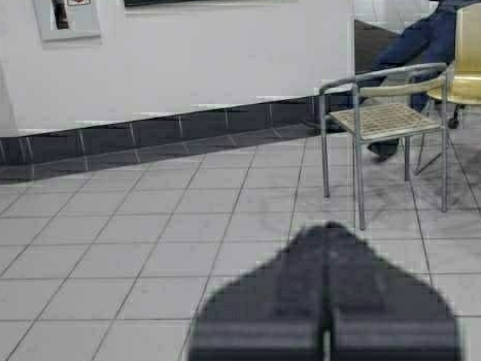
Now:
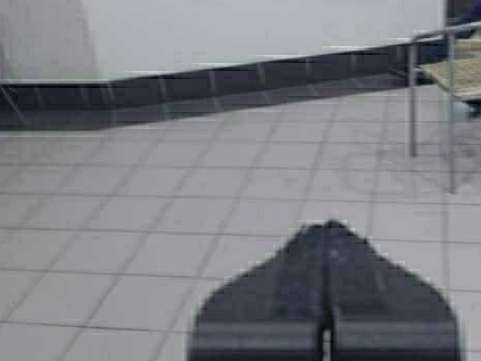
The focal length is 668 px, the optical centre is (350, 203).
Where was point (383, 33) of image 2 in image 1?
[297, 85]
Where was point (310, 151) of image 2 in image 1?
[228, 196]
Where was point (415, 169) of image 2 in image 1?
[328, 209]
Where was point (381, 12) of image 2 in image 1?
[294, 66]
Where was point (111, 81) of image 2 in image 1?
[29, 136]
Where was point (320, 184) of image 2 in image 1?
[238, 226]
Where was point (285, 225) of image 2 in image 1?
[204, 266]
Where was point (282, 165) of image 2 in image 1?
[201, 210]
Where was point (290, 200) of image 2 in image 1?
[208, 243]
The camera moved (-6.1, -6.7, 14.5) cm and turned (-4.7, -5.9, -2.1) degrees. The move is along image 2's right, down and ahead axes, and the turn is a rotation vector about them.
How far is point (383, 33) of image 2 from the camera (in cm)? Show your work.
In image 1: (297, 85)
Lens distortion: small
Without the rotation = (297, 85) rotated by (4.7, 5.9, 2.1) degrees = (371, 27)
Shift in x = 371 − 383 = -12 px
Pixels from centre = 371 − 350 = 21 px
Depth = (focal length × move right − pixels from centre × move ahead) ÷ shift = (668 × (-6.1) − 21 × 14.5) ÷ (-12) = (-4074.8 − 304.5) ÷ (-12) = -4379.3 ÷ (-12) = 364.9 cm
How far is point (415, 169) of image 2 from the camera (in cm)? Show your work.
In image 1: (328, 209)
Lens distortion: small
Without the rotation = (328, 209) rotated by (4.7, 5.9, 2.1) degrees = (398, 154)
Shift in x = 398 − 415 = -17 px
Pixels from centre = 398 − 350 = 48 px
Depth = (focal length × move right − pixels from centre × move ahead) ÷ shift = (668 × (-6.1) − 48 × 14.5) ÷ (-17) = (-4074.8 − 696) ÷ (-17) = -4770.8 ÷ (-17) = 280.6 cm
